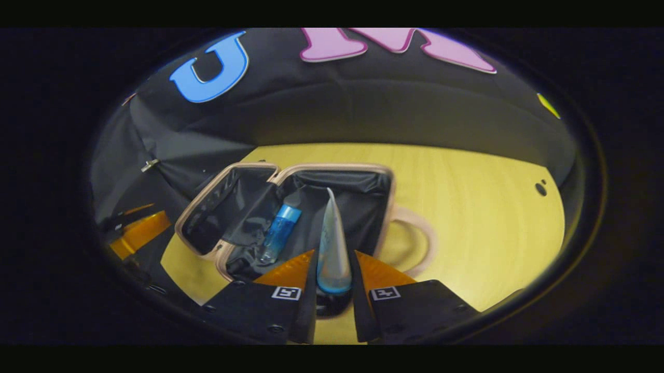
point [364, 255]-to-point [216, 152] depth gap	380 millimetres.
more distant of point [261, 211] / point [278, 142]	Point [278, 142].
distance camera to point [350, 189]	296 millimetres.
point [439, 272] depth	163 millimetres.
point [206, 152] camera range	475 millimetres.
